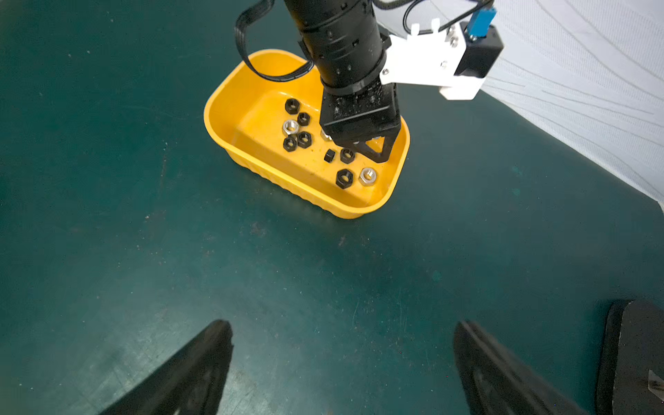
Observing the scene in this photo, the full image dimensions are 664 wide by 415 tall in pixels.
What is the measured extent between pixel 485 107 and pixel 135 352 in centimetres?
65.3

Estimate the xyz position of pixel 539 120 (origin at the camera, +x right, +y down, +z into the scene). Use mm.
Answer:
(405, -156, 471)

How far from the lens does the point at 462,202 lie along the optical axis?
38.5cm

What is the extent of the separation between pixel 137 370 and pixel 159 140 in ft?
0.846

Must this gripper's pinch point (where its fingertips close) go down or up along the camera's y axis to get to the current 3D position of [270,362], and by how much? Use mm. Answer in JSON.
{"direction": "down", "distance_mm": 115}

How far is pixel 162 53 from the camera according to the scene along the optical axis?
37.4 centimetres

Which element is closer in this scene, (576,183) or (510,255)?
(510,255)

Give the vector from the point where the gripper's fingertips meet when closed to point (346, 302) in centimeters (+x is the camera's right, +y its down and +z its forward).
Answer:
(0.9, 6.8, 20.1)

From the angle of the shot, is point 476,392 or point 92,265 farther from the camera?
point 92,265

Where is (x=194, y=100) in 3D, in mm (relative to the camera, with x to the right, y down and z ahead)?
(-222, -146, 356)

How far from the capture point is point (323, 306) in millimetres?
289

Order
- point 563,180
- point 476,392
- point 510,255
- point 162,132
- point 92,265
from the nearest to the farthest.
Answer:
point 476,392 → point 92,265 → point 162,132 → point 510,255 → point 563,180

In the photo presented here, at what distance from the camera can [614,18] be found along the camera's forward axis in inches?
13.15

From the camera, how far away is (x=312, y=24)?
16.5 cm

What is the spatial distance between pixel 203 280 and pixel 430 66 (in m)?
0.317

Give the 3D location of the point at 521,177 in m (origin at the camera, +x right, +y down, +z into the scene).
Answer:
(0.336, -0.044, 0.429)

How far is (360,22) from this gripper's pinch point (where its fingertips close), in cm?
18.5

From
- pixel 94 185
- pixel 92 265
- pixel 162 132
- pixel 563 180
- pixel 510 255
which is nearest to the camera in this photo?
pixel 92 265

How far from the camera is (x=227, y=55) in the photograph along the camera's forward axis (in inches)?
15.72

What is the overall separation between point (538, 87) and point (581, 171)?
0.606 ft

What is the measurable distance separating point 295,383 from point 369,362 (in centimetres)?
8.7

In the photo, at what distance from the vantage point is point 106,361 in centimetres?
23.3

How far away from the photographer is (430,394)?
278mm

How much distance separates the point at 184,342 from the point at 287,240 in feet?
0.487

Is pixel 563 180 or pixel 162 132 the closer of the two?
pixel 162 132

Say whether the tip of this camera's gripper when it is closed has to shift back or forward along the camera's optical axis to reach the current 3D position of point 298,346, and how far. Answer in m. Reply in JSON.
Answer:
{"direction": "forward", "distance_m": 0.174}

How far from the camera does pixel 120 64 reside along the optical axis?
0.352m
